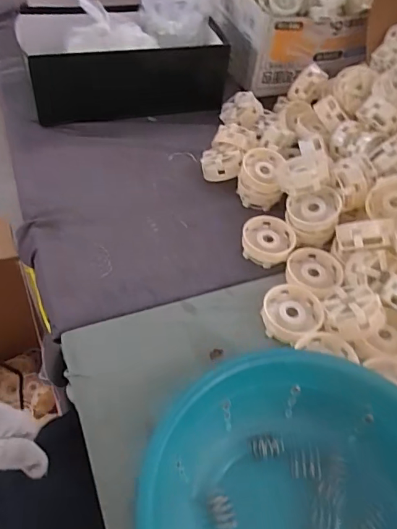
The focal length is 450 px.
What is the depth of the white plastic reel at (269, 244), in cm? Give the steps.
Edge pixels: (241, 241), (296, 241)
Physical size ≈ 7.2 cm
Size in the image = 296 - 241 = 55 px
Depth = focal length · physical size / size in the image = 450 · 7.2 / 55 = 58.9 cm
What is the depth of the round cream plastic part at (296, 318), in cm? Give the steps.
Edge pixels: (260, 313), (324, 313)
Physical size ≈ 7.4 cm
Size in the image = 324 - 260 = 64 px
Depth = focal length · physical size / size in the image = 450 · 7.4 / 64 = 52.0 cm
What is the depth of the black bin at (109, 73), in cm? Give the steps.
Edge pixels: (26, 66), (228, 66)
Physical size ≈ 36.4 cm
Size in the image = 228 - 26 = 202 px
Depth = focal length · physical size / size in the image = 450 · 36.4 / 202 = 81.1 cm
